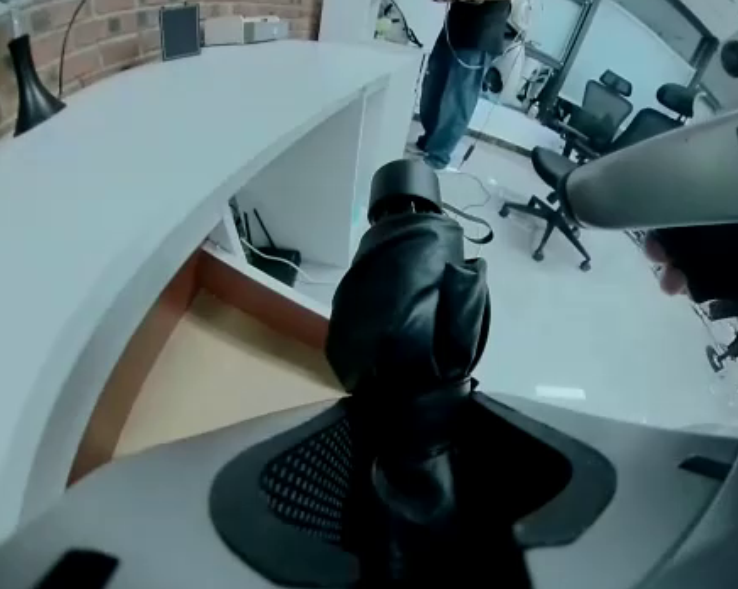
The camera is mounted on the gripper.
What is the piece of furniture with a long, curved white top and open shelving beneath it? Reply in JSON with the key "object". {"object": "counter"}
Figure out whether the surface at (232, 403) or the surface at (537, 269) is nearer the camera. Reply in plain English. In the depth comparison of the surface at (537, 269) and the surface at (232, 403), the closer one is the surface at (232, 403).
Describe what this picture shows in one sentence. A wrist or gripper camera looks past a black folded umbrella toward a curved white counter, with a person and office chairs on a shiny pale floor beyond.
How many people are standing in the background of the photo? One person is standing in the background.
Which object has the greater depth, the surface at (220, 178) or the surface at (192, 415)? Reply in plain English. Of the two, the surface at (220, 178) and the surface at (192, 415), the farther is the surface at (192, 415).
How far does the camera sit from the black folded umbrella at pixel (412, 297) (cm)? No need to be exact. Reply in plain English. Looking through the camera, the black folded umbrella at pixel (412, 297) is about 8 cm away.
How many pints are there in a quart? There are two pints in a quart.
